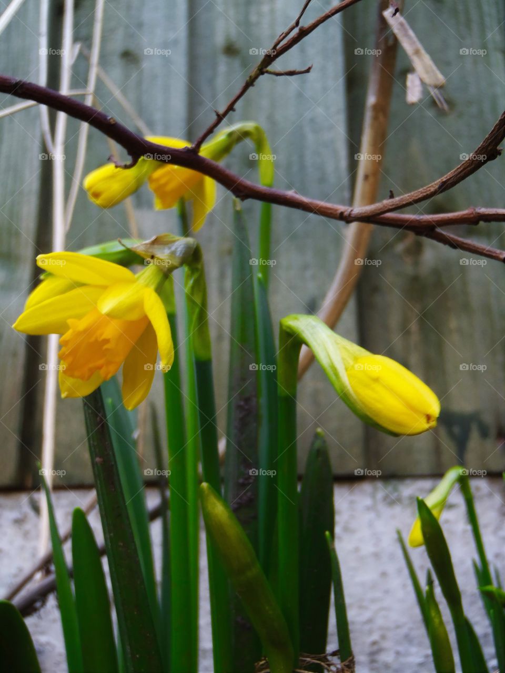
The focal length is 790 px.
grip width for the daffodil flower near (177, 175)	5.2 cm
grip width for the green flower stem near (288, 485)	0.9 cm
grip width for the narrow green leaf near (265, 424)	0.8 cm
